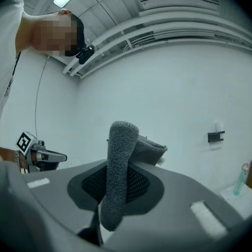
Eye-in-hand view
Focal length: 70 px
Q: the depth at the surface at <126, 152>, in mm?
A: 85 mm.
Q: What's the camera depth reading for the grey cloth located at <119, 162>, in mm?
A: 85 mm.
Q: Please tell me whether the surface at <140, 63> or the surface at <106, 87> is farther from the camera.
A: The surface at <106, 87>.
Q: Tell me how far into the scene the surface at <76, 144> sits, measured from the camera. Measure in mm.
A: 1352 mm.
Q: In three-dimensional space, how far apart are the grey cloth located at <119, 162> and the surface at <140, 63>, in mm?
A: 1353 mm.
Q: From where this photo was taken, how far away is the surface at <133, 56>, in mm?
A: 1004 mm.
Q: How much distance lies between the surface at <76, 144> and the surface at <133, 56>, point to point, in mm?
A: 2019 mm.
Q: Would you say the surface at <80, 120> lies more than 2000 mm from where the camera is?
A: Nope.
